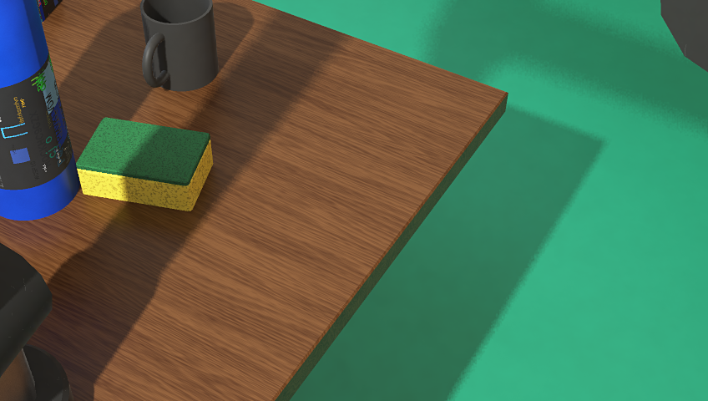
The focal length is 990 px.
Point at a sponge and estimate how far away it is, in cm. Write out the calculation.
Location: (145, 164)
Edge pixels: (81, 153), (208, 173)
Apparent size = sqrt((208 - 81)**2 + (173 - 153)**2) = 129 px
True size ~ 11.9 cm
Distance = focal length * true size / apparent size = 990 * 11.9 / 129 = 91.3 cm
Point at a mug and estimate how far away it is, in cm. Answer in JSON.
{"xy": [179, 44], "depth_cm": 101.7}
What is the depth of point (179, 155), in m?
0.93
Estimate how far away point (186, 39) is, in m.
1.01
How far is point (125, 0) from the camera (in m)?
1.18
